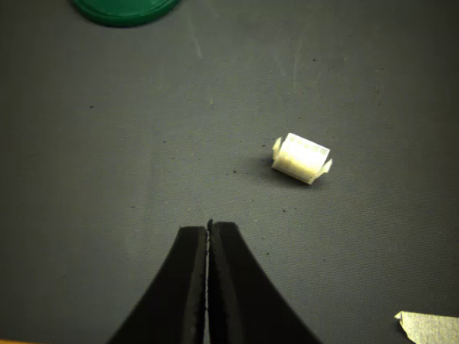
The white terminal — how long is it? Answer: Roughly 27 mm.
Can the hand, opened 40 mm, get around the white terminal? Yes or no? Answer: Yes.
